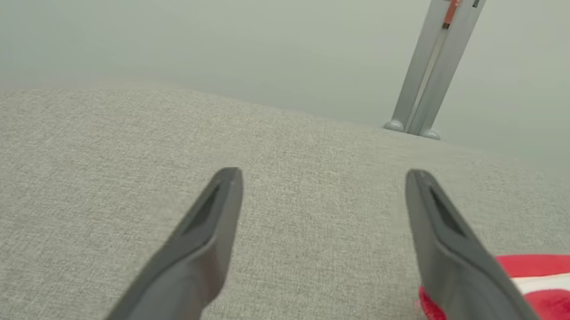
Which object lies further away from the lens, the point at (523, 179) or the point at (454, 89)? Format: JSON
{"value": "point at (454, 89)"}
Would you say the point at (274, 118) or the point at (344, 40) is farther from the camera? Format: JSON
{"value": "point at (344, 40)"}
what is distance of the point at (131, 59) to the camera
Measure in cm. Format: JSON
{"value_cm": 74.2}
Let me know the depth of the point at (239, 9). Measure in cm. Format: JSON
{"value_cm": 67.3}
